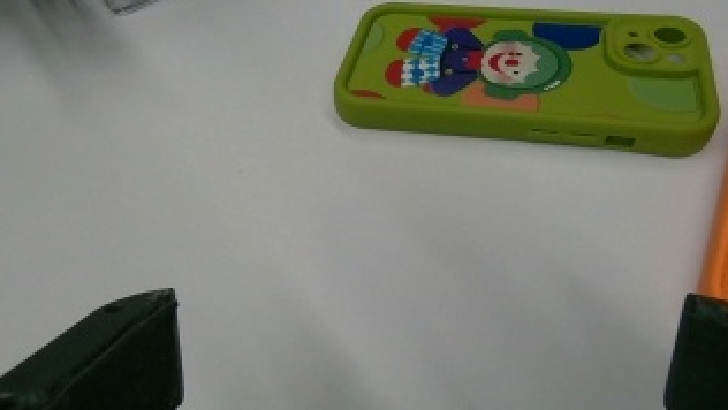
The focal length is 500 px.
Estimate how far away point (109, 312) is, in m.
0.08
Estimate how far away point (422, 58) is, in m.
0.22
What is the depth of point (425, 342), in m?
0.16
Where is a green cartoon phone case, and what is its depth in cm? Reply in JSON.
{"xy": [572, 77], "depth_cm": 20.4}
